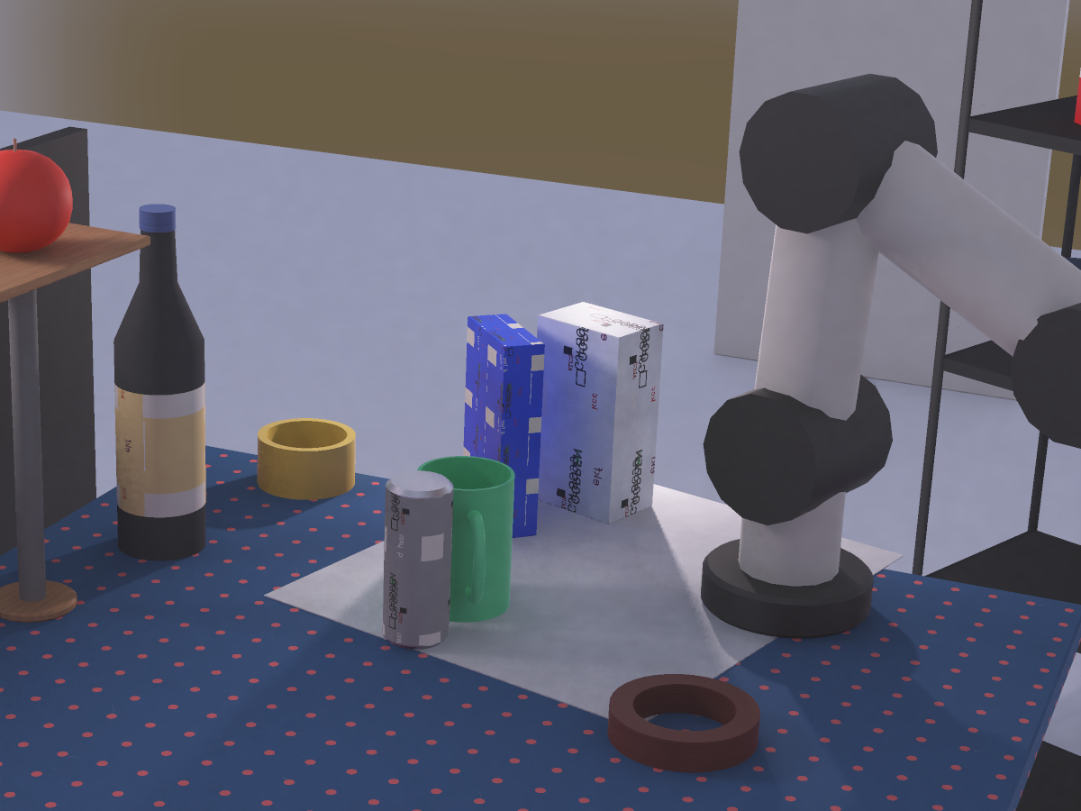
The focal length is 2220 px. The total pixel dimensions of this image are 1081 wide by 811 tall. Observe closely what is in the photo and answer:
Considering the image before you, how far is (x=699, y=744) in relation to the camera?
1.572 m

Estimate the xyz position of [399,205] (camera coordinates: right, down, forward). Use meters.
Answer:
(-0.402, -0.569, 6.322)

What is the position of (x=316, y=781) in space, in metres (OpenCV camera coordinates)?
(-0.156, 0.262, 1.546)

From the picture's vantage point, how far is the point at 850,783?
1.576 meters

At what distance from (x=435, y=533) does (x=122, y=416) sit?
0.324m

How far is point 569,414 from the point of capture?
2021mm

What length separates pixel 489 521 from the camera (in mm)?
1783

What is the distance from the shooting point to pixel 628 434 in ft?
6.593

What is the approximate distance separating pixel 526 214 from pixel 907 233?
4.630 metres

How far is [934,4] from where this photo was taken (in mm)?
4684

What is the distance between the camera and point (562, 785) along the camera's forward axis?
1.555 meters

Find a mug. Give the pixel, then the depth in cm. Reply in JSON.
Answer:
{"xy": [478, 535], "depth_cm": 175.0}

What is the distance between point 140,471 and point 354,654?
10.75 inches

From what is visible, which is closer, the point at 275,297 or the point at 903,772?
the point at 903,772

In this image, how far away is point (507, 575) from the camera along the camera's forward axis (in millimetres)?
1820

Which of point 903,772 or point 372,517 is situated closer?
point 903,772

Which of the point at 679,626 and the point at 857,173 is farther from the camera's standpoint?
the point at 679,626

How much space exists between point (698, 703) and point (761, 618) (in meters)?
0.158
